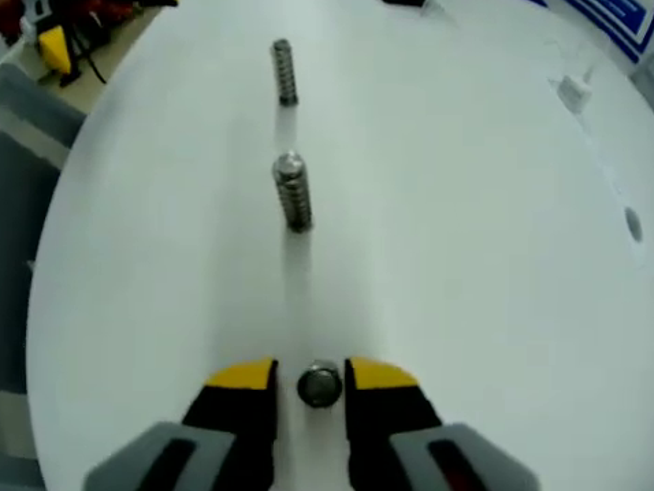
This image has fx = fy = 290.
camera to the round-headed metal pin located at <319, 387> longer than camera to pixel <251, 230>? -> no
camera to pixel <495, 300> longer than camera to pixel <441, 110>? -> no
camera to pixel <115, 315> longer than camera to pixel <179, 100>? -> no
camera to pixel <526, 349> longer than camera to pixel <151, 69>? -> no
